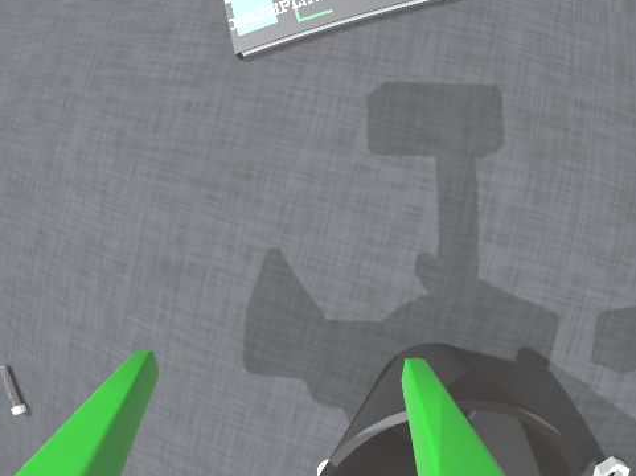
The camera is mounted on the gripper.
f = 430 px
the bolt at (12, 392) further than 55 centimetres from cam nope
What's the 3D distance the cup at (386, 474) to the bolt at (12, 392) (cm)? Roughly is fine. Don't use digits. twenty-seven centimetres
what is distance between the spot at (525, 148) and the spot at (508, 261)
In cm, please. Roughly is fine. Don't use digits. six centimetres
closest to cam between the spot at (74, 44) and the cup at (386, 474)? the cup at (386, 474)
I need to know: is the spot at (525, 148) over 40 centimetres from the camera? nope
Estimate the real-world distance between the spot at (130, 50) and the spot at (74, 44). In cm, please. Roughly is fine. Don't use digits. five centimetres
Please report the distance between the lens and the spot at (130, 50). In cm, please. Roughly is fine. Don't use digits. twenty-four centimetres
